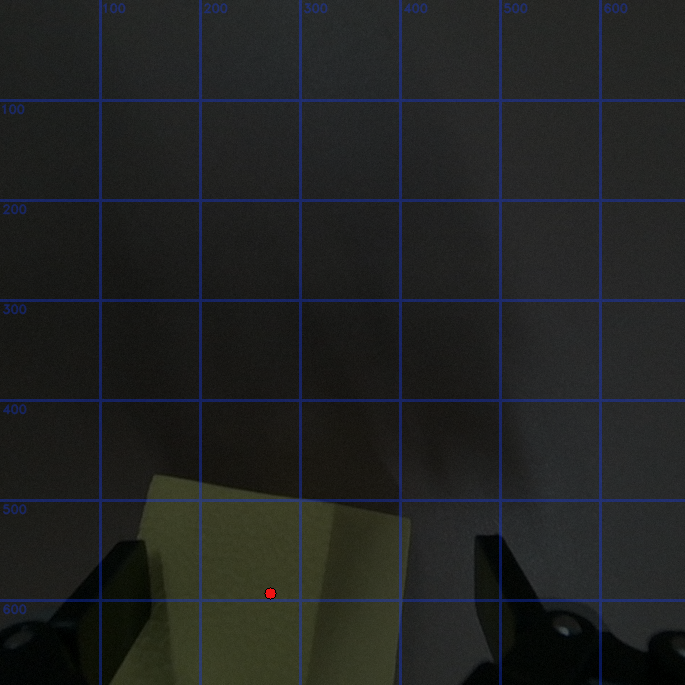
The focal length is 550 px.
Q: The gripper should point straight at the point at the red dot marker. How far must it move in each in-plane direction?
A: 1.0 centimetres to the left and 0.2 centimetres down
